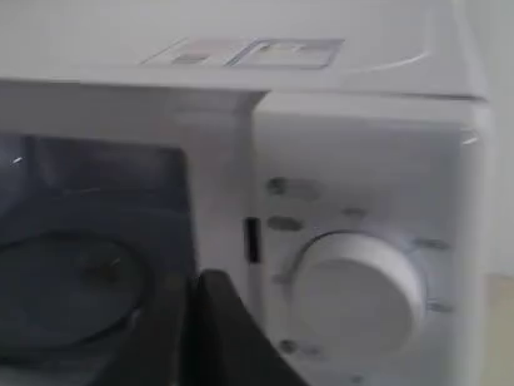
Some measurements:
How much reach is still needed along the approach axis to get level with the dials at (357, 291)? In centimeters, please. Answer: 8.8 centimeters
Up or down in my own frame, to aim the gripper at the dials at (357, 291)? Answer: Down
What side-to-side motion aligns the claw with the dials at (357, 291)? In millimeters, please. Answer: Right 59 millimeters
